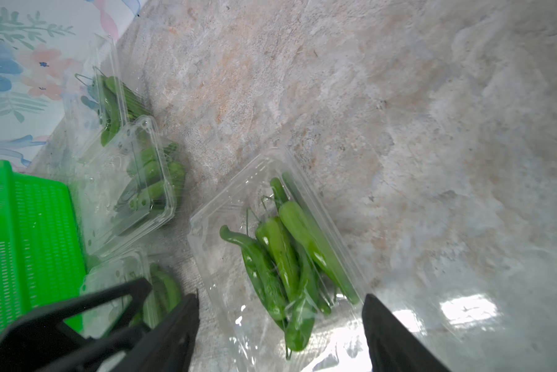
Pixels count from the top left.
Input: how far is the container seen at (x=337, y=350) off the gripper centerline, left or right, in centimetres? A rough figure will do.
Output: 5 cm right
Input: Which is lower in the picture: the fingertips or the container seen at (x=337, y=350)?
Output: the container seen at (x=337, y=350)
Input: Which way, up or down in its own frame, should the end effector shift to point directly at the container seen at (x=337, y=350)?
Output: down
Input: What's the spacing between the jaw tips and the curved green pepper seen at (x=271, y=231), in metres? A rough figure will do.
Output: about 0.12 m
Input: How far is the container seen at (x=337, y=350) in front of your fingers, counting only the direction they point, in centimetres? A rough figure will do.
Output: about 5 cm
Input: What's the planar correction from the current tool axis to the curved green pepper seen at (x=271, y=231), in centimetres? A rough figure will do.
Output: 1 cm left, 4 cm down
